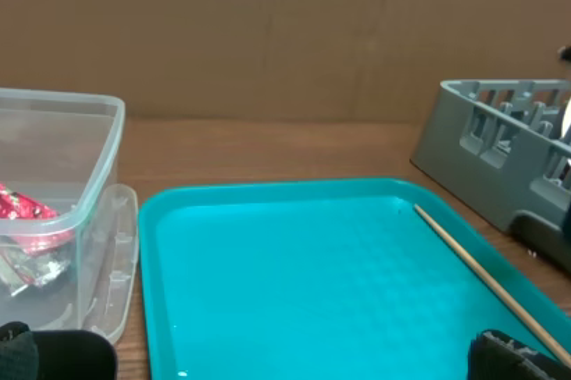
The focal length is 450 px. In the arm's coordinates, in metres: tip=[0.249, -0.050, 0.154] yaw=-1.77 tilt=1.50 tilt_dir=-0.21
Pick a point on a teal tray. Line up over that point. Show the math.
Teal tray: pixel (319, 309)
Spot straight below the gripper: below the picture
Offset right in the picture ≈ 0.068 m
Offset up in the picture ≈ 0.176 m
Picture right, in the arm's axes = (cos(yaw), sin(yaw)) = (cos(-1.77), sin(-1.77)) = (-0.198, -0.980)
Picture up, in the arm's axes = (-sin(yaw), cos(yaw)) = (0.980, -0.198)
Move = offset right × picture right + offset up × picture up = 0.068 × (-0.198, -0.980) + 0.176 × (0.980, -0.198) = (0.159, -0.101) m
New position = tip + move = (0.249, -0.050) + (0.159, -0.101) = (0.408, -0.151) m
Distance to move = √(0.159² + (-0.101)²) = 0.188 m
Lined up before moving (within 0.02 m)? 0.188 ≥ 0.02, so no
